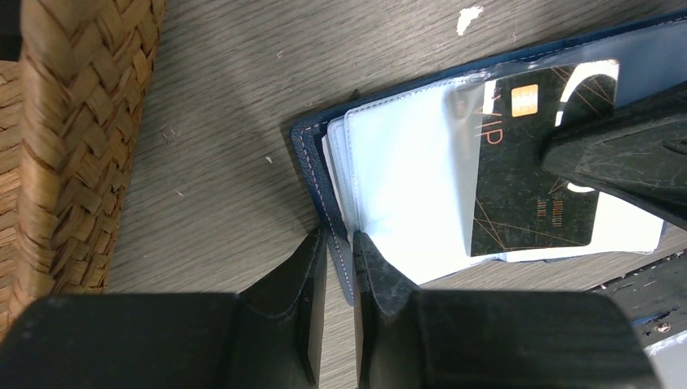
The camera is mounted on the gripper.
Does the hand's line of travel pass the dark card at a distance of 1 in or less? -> no
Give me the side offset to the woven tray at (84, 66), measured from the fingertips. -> left 1.5 in
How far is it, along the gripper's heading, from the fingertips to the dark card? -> approx. 0.4 in
